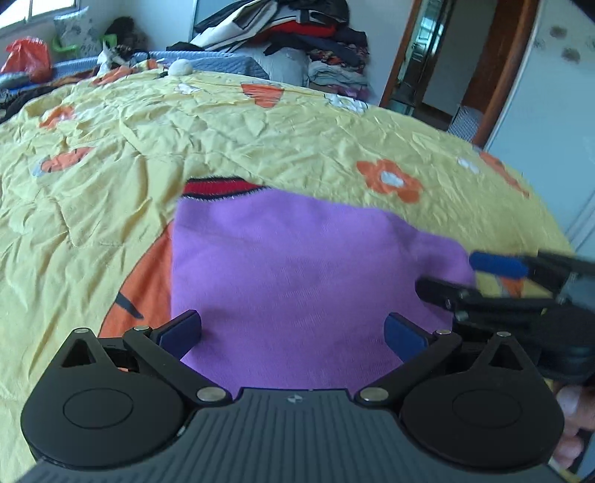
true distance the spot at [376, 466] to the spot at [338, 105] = 22.8 in
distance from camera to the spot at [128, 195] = 8.9 in
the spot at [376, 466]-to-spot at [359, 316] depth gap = 4.9 in
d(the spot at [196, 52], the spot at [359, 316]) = 37.6 in
